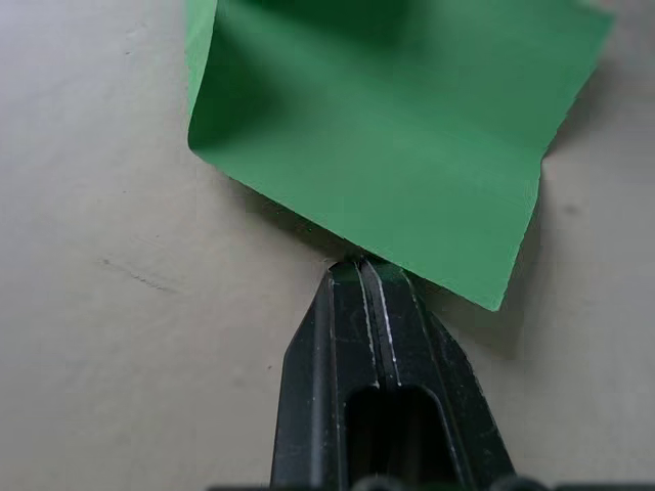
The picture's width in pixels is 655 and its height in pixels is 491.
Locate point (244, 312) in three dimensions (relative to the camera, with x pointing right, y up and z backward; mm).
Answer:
(-19, -16, -93)

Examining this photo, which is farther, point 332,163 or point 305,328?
point 332,163

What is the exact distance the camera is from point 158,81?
4.97 inches

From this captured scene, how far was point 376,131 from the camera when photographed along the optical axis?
0.363 feet

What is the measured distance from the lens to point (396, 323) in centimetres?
6.7

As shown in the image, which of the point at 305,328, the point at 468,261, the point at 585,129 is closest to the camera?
the point at 305,328

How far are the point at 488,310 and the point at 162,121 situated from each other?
0.340 feet

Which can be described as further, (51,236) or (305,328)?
(51,236)

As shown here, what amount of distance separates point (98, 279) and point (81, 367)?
0.020 metres

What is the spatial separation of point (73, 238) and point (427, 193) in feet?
0.290

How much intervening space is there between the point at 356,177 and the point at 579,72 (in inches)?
3.26

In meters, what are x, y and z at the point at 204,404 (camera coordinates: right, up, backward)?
(-0.026, -0.033, -0.083)

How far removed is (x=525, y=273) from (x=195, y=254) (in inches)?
3.26

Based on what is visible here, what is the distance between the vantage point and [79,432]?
0.078 m

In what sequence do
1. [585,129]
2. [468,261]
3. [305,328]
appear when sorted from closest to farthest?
[305,328] → [468,261] → [585,129]

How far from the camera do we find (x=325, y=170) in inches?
4.02

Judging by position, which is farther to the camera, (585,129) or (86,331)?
(585,129)

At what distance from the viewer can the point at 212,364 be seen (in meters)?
0.087

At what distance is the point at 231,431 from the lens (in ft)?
0.265

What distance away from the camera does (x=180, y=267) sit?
3.80 inches

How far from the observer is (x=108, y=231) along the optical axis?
10.0 centimetres

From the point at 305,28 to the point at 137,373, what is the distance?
105mm

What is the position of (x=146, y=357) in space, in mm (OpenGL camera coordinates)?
(-39, -24, -86)
